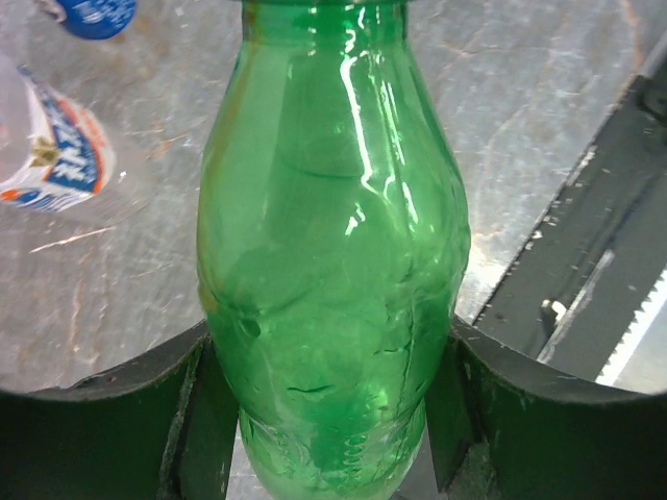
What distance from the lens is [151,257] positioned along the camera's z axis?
13.11 inches

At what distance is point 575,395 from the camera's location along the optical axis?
0.214ft

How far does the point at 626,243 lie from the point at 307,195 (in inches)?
15.07

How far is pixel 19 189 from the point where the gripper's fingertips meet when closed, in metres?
0.172

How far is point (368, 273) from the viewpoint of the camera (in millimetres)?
69

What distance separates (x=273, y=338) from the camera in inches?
2.81

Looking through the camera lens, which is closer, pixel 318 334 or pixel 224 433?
pixel 318 334

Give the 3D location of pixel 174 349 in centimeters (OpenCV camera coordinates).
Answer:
(-3.8, 2.3, 9.4)

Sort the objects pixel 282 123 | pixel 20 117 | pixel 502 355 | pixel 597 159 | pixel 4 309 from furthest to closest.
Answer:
pixel 597 159 > pixel 4 309 > pixel 20 117 > pixel 502 355 > pixel 282 123

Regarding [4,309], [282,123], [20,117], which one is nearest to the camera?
[282,123]

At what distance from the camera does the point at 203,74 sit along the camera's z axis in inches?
13.38

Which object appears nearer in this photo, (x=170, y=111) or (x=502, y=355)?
(x=502, y=355)

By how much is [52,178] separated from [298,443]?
8.14 inches

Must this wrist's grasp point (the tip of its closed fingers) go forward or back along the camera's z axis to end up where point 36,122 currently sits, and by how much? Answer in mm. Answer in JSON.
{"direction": "forward", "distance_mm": 43}

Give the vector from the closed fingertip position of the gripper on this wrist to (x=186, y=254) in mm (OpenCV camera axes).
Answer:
(-124, -17, 185)

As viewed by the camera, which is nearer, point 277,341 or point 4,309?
point 277,341

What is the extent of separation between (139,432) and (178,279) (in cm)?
28.9

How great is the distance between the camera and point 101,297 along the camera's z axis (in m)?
0.330

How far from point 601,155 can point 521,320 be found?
0.530ft

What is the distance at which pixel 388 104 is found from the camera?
0.068 m

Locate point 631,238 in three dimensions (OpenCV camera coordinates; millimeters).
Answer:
(254, -12, 352)

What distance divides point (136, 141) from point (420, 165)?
0.329 metres

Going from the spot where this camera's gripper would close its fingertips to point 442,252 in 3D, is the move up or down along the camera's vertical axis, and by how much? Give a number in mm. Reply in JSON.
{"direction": "up", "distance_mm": 19}

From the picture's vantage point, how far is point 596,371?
345 mm

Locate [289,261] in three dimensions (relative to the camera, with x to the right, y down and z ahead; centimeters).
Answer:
(-0.8, 0.2, 6.8)

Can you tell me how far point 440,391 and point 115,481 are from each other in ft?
0.267

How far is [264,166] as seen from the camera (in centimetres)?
6.7
